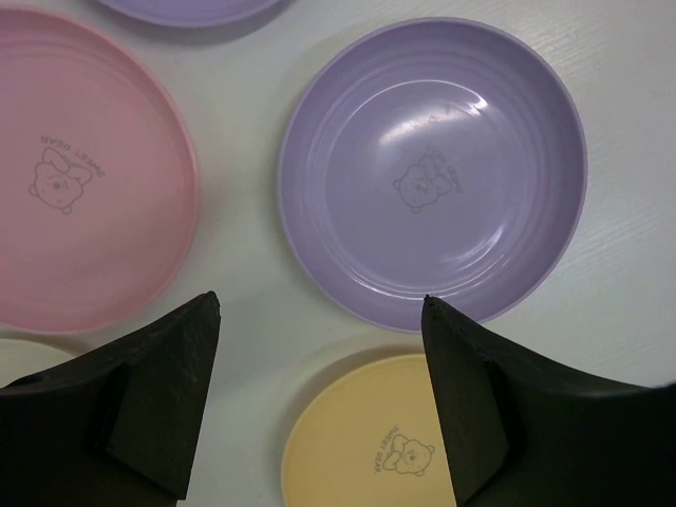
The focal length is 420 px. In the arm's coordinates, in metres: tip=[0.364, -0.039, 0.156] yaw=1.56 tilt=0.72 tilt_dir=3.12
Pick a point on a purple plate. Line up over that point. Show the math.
Purple plate: pixel (433, 157)
Where the gripper would land: (329, 250)
Gap right in the image: about 0.071 m
Gap up in the image: about 0.063 m
Image right, in the arm's axes = (cos(yaw), sin(yaw)) = (cos(1.56), sin(1.56)) = (0.011, 1.000)
Image up, in the arm's axes = (-sin(yaw), cos(yaw)) = (-1.000, 0.011)
Move = gap right * image right + gap up * image up = 0.071 * (0.011, 1.000) + 0.063 * (-1.000, 0.011) = (-0.062, 0.072) m
New position = tip + move = (0.364, -0.039) + (-0.062, 0.072) = (0.302, 0.033) m
Length of the move = sqrt((-0.062)^2 + 0.072^2) = 0.095 m
Lined up before the move (within 0.02 m)? 0.095 >= 0.02, so no
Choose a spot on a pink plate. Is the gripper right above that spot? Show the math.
Pink plate: pixel (99, 189)
Where the gripper would land: (329, 250)
Gap right in the image: about -0.153 m
Gap up in the image: about 0.042 m
Image right, in the arm's axes = (cos(yaw), sin(yaw)) = (cos(1.56), sin(1.56)) = (0.011, 1.000)
Image up, in the arm's axes = (-sin(yaw), cos(yaw)) = (-1.000, 0.011)
Move = gap right * image right + gap up * image up = -0.153 * (0.011, 1.000) + 0.042 * (-1.000, 0.011) = (-0.044, -0.153) m
New position = tip + move = (0.364, -0.039) + (-0.044, -0.153) = (0.320, -0.192) m
Length of the move = sqrt((-0.044)^2 + (-0.153)^2) = 0.159 m
Lined up (within 0.02 m)? 0.159 >= 0.02, so no
